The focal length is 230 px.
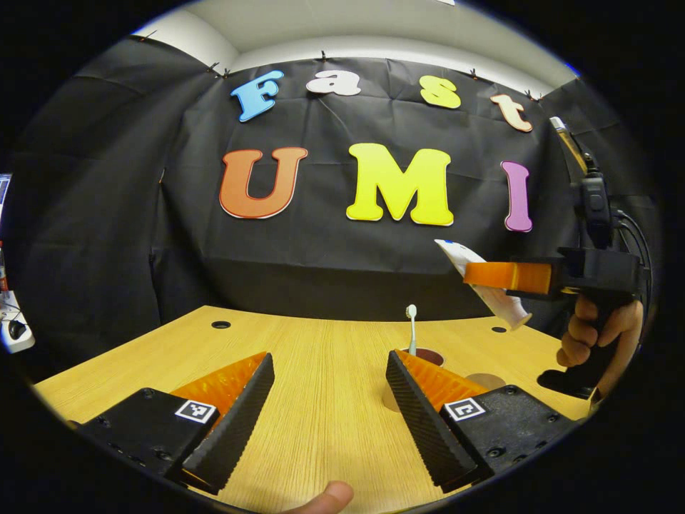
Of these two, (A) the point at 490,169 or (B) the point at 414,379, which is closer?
(B) the point at 414,379

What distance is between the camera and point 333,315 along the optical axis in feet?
2.095

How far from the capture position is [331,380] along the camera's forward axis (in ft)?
1.005

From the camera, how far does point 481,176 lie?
64.1cm

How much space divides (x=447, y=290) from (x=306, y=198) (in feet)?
1.750

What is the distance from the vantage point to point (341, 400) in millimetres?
253

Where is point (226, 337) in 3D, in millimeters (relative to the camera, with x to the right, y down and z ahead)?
(-248, 195, 418)

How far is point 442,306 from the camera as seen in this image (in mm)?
664

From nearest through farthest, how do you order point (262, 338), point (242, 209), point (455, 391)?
point (455, 391) < point (262, 338) < point (242, 209)

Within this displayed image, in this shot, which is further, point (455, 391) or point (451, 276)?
point (451, 276)

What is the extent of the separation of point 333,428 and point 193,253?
2.174ft

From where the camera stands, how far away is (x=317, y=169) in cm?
62.3

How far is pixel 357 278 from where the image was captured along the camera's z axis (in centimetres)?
63.0

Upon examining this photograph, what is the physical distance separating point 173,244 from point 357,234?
0.583 m

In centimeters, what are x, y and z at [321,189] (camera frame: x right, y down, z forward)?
(-5.8, -21.9, 62.4)

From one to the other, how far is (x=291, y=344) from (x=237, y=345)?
112 millimetres

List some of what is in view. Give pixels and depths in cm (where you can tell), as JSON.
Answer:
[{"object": "wooden table", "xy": [320, 414], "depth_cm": 21.9}, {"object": "pale toothbrush", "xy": [412, 329]}, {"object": "round coaster", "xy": [486, 381], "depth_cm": 25.9}, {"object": "brownish cup", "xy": [427, 355]}, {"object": "white toothpaste tube", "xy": [506, 309]}]

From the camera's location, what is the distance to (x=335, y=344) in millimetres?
448
